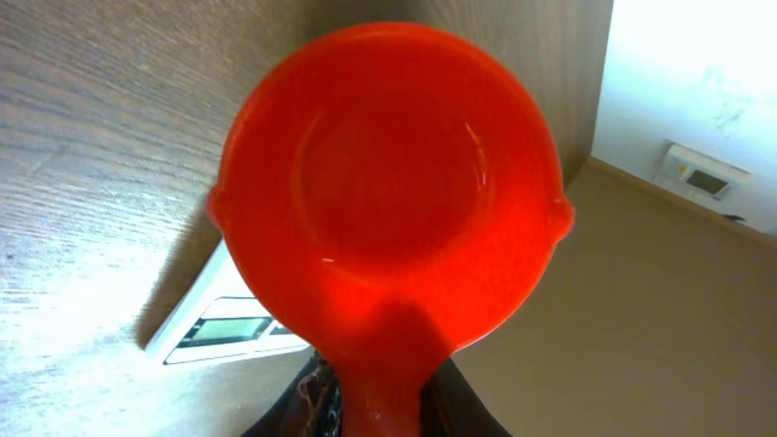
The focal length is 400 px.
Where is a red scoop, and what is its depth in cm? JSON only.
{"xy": [390, 206], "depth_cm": 9.2}
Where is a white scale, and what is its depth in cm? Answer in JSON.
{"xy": [220, 328], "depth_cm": 23.8}
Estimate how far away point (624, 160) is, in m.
0.847
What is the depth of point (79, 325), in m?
0.188
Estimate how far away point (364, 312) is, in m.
0.088
